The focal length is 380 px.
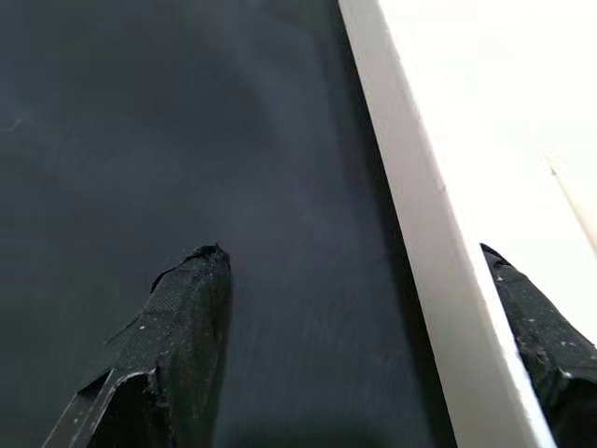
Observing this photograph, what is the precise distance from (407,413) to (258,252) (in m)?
0.062

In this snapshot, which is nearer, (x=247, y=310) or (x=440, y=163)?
(x=440, y=163)

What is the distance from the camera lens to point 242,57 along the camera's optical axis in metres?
0.162

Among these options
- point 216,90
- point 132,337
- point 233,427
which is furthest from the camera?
point 216,90

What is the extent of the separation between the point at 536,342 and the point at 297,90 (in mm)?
128

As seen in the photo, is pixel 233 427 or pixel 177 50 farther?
pixel 177 50

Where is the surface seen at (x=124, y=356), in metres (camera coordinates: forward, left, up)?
(0.062, 0.029, -0.022)

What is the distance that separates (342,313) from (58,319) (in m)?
0.081

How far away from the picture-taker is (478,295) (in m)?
0.068

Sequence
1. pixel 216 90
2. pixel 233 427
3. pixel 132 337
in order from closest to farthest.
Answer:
1. pixel 132 337
2. pixel 233 427
3. pixel 216 90

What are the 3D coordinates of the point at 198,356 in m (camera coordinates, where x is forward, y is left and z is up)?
(0.074, 0.020, -0.027)

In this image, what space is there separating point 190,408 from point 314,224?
7.7 cm

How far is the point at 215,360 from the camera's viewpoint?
82mm

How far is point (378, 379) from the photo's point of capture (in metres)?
0.106

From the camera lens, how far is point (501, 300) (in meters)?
0.070

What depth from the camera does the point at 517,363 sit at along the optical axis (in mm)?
64

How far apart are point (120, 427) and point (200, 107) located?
11.8 centimetres

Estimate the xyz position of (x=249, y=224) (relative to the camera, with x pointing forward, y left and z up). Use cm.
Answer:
(13.0, 1.7, -0.1)

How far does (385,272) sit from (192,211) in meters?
0.067

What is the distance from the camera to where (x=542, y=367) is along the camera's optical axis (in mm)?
61

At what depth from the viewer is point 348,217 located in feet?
0.447

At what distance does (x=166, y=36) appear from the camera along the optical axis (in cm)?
16.0

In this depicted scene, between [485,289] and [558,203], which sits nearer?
[485,289]
